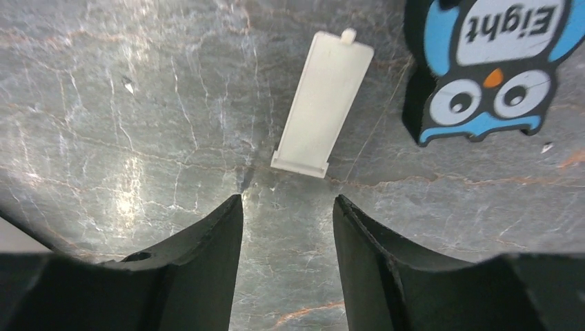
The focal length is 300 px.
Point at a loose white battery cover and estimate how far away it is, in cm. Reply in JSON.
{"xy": [322, 103], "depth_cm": 12.6}
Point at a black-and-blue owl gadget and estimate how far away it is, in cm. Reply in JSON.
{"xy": [483, 62], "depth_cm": 9.8}
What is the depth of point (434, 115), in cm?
10.9
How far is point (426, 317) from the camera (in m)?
0.05
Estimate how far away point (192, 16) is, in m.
0.10
